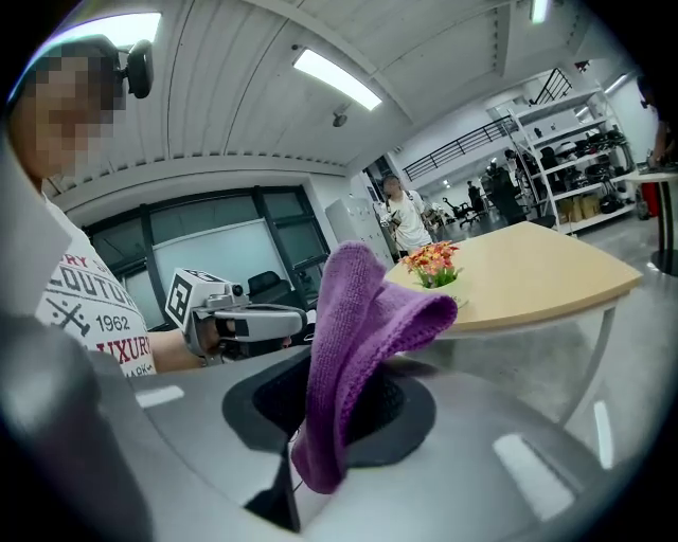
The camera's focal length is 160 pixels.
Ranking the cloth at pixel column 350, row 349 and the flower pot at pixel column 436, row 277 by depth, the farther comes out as the flower pot.
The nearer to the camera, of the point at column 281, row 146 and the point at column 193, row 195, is the point at column 193, row 195.
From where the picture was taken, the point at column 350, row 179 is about 3.58 m away.
